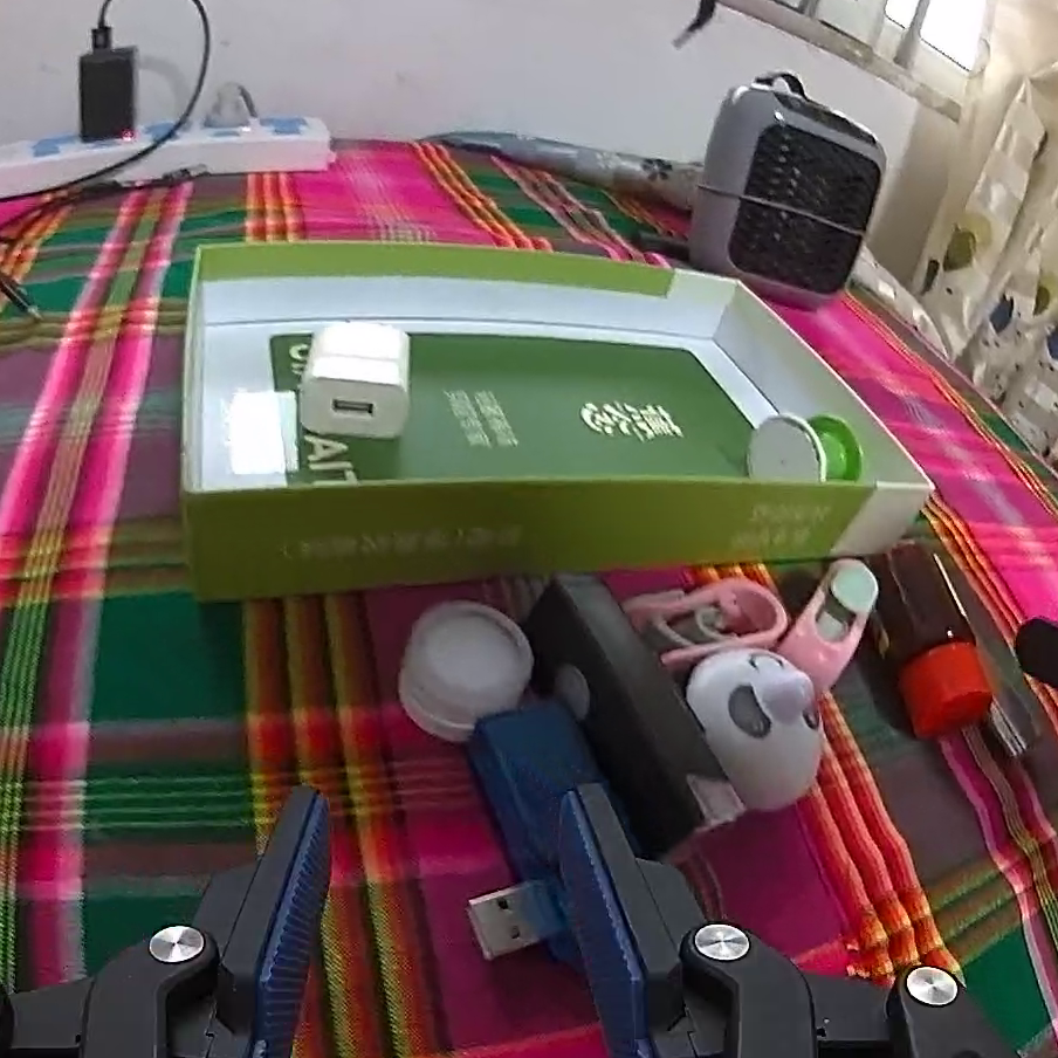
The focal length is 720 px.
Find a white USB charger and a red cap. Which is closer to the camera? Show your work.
White USB charger: at (355, 391), depth ≈ 20.9 cm
Red cap: at (946, 687), depth ≈ 17.0 cm
Depths: 17.0 < 20.9
Closer to the camera: red cap
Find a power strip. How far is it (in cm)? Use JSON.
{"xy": [263, 143], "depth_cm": 38.9}
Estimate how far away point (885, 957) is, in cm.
13.6
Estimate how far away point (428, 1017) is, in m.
0.12
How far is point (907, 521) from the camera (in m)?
0.22
